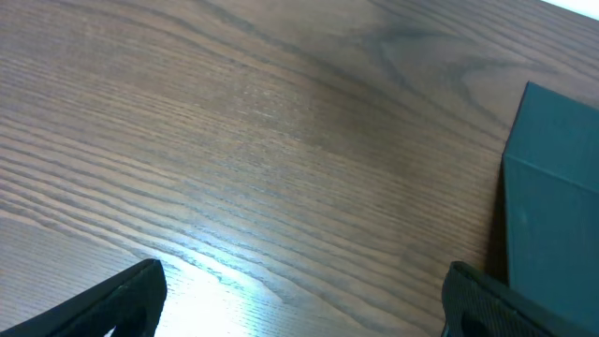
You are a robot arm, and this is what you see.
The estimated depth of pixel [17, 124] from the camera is 267 mm.
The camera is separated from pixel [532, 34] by 300 mm.
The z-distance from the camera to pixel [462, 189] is 286 mm.
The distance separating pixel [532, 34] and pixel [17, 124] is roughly 492 mm.
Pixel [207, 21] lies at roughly 281 mm from the camera.
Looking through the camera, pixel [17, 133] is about 266 mm away.
